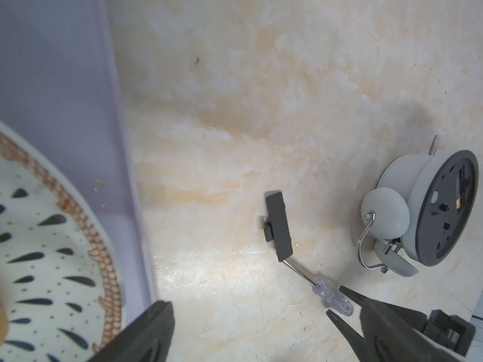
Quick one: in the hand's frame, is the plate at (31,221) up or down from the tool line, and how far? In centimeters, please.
You'd move 3.3 centimeters up.
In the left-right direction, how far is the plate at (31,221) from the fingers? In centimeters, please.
10.5 centimeters to the left, approximately.
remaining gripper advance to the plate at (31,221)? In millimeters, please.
Close to 15 millimeters.
